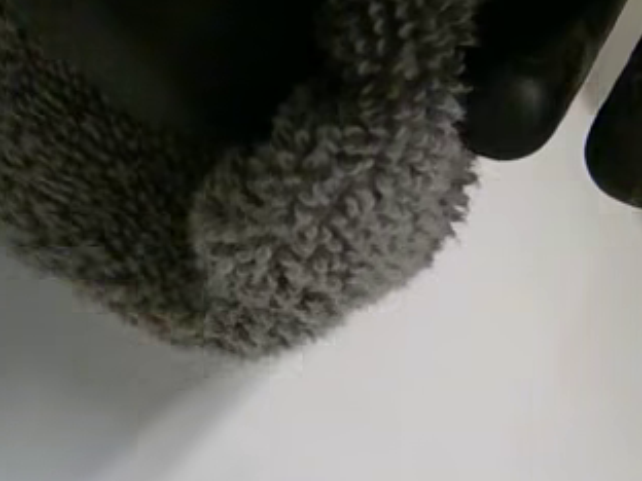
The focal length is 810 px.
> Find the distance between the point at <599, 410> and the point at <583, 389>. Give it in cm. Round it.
~2 cm
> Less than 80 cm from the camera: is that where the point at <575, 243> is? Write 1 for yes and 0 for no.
1
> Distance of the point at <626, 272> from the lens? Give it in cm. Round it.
It's about 55 cm away.
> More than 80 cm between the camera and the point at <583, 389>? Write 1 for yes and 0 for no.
0
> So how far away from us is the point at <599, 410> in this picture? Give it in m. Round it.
0.43 m.
